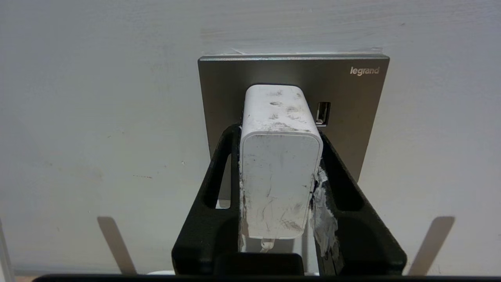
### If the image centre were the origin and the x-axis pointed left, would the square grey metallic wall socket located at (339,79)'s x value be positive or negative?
negative

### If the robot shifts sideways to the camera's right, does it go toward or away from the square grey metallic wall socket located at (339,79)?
toward

